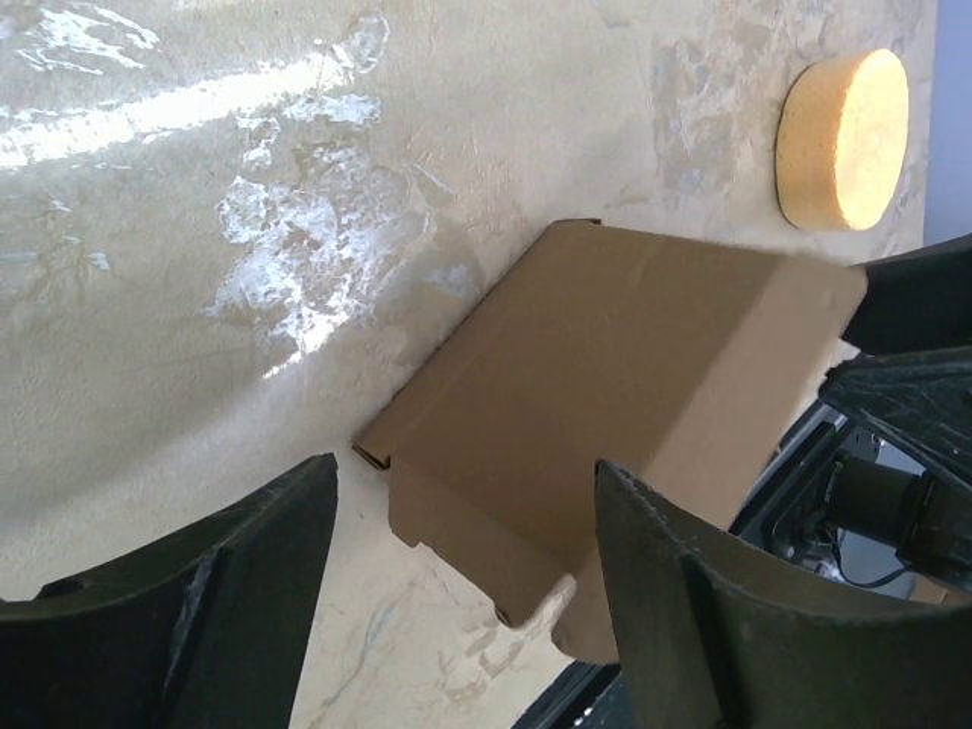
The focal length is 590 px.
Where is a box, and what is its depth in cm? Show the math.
Location: (659, 356)
Edge pixels: (465, 574), (739, 247)
Apparent size = √((739 − 465)² + (574 − 247)²) = 427 px
True size ≈ 13.6 cm
Distance = focal length × true size ÷ apparent size = 590 × 13.6 ÷ 427 = 18.8 cm
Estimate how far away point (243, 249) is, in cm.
18.6
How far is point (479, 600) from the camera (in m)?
0.284
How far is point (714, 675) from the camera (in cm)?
7.1
